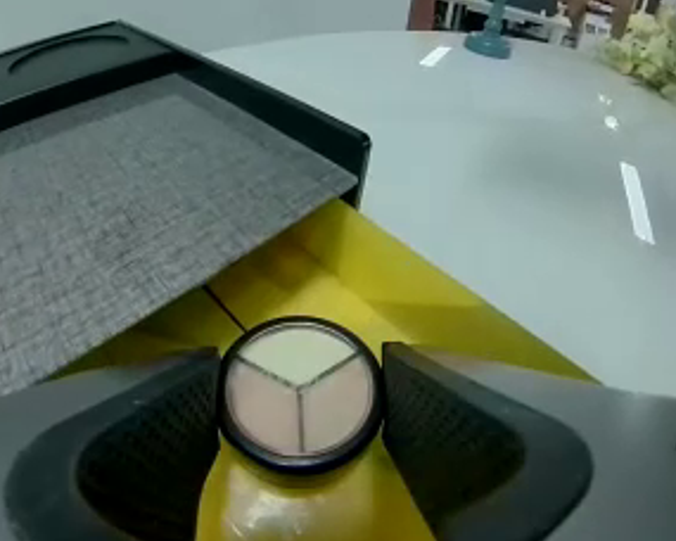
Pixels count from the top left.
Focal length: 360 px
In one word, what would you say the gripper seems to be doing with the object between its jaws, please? Holding
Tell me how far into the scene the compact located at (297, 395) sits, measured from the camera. 11.2 centimetres.
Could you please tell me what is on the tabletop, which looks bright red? The tabletop is actually white or pale grey, with a black-edged item and a yellow item on it.
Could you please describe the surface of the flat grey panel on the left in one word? Woven
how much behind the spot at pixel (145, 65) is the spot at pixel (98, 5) 19.4 centimetres.
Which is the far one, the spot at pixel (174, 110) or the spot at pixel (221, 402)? The spot at pixel (174, 110).
